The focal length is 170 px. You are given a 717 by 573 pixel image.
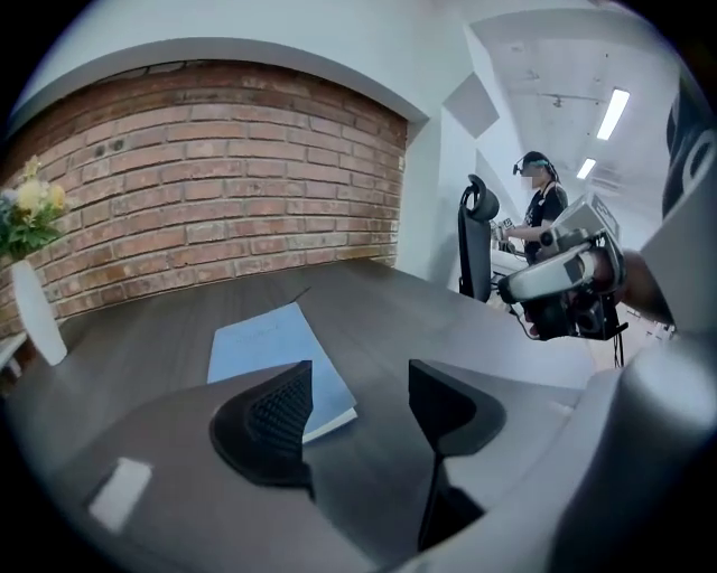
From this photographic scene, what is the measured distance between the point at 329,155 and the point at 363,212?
0.252 metres

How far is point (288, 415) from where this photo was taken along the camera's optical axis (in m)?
0.066

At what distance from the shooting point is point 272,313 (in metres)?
0.282

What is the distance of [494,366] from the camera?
7.93 inches

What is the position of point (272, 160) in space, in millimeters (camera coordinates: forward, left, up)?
(400, 260, 368)

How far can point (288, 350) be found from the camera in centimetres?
21.0

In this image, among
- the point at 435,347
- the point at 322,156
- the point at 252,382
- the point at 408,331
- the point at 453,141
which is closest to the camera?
the point at 252,382

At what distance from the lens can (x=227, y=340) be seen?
8.30 inches

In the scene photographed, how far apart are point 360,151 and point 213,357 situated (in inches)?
29.31

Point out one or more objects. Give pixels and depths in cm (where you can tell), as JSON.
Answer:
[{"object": "person", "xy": [542, 207]}, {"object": "brick wall", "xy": [202, 179]}, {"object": "notebook", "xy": [263, 347], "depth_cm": 20.9}]

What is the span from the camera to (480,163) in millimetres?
925

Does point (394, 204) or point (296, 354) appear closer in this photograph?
point (296, 354)

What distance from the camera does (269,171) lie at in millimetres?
408

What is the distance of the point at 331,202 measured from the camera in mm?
561

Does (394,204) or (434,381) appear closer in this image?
(434,381)

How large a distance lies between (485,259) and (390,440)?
0.825 meters

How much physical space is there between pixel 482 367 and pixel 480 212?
0.565 m

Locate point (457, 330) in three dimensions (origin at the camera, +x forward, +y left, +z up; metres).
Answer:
(0.286, -0.182, -0.087)
